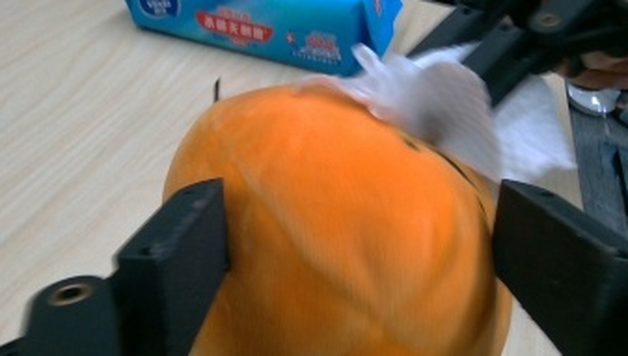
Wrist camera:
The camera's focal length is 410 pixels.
Prompt: Order the wipe at (436, 103) and the toy at (340, 250) by distance to the camera: which is closest? Answer in a sentence.
Response: When the wipe at (436, 103) and the toy at (340, 250) are compared by distance to the camera, the closer is the toy.

Prompt: Order the surface at (368, 301) and the surface at (34, 163) by distance to the camera: which is closest? Answer in a sentence.
Response: When the surface at (368, 301) and the surface at (34, 163) are compared by distance to the camera, the closer is the surface at (368, 301).

Prompt: Order the surface at (485, 28) and the surface at (315, 28) by distance to the camera: which is closest? Answer in a sentence.
Response: When the surface at (485, 28) and the surface at (315, 28) are compared by distance to the camera, the closer is the surface at (485, 28).

Prompt: Order the surface at (49, 202) and the surface at (390, 217) by distance to the camera: which is closest? Answer in a sentence.
Response: When the surface at (49, 202) and the surface at (390, 217) are compared by distance to the camera, the closer is the surface at (390, 217).

Prompt: Tell me the distance from the viewpoint to the surface at (163, 107). Answer in cm. Answer in a sentence.
Response: Looking through the camera, the surface at (163, 107) is about 27.6cm away.

